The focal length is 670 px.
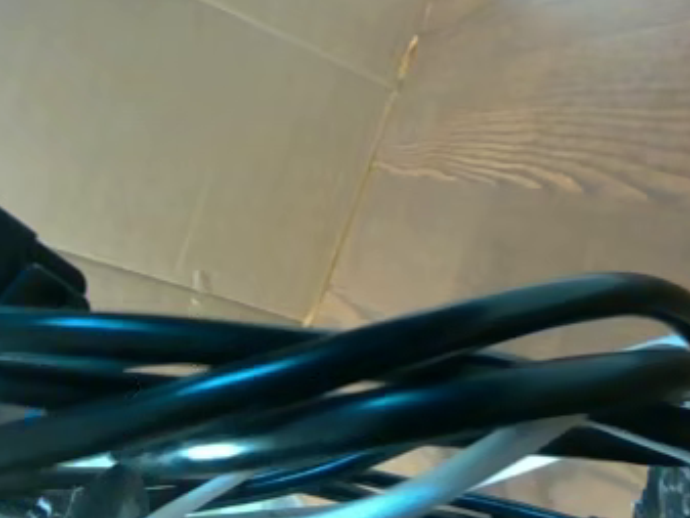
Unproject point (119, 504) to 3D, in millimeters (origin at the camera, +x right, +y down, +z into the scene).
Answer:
(-30, 33, 90)

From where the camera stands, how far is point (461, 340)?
0.089m

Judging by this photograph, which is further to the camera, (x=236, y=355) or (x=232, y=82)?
(x=232, y=82)

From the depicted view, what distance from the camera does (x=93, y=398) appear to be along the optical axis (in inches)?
3.78

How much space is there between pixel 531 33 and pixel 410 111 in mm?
264

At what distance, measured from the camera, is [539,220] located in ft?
1.885

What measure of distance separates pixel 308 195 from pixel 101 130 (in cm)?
29.2

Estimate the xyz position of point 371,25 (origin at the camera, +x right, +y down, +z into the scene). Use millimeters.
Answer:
(40, -340, 975)

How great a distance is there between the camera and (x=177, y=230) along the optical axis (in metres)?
0.932

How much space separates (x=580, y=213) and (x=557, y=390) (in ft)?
1.538

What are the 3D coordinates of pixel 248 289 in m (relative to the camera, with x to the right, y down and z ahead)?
(-0.139, 0.045, 0.981)

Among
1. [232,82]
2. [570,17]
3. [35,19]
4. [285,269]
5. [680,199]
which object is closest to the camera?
[680,199]

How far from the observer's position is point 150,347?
0.303 feet

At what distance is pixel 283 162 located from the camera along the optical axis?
0.967 metres

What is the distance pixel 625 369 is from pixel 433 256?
0.645 meters

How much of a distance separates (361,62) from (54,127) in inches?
16.84

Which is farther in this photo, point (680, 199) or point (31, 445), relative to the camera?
point (680, 199)

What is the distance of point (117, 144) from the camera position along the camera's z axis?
0.889 meters

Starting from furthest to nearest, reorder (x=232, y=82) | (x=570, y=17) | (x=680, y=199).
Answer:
(x=232, y=82)
(x=570, y=17)
(x=680, y=199)

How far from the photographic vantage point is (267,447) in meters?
0.090

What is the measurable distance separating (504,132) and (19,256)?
0.583m

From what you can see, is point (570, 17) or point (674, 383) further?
point (570, 17)

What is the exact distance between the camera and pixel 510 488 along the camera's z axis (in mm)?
501
